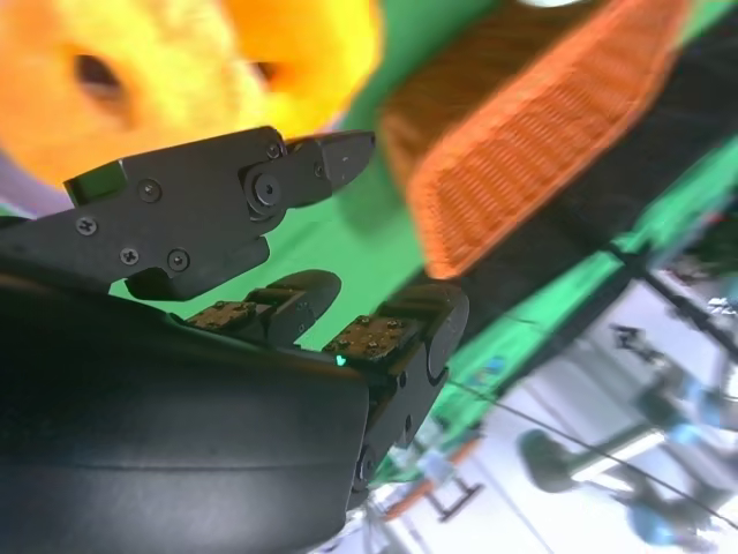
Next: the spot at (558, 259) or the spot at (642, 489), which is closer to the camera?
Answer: The nearer one is the spot at (558, 259).
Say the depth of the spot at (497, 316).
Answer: Approximately 847 mm.
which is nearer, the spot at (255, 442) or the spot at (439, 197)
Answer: It looks like the spot at (255, 442) is nearer.
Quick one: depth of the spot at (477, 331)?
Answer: Roughly 844 mm.
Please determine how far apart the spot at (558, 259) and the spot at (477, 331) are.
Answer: Approximately 211 mm.
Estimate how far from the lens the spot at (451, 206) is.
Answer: 425 mm or so.
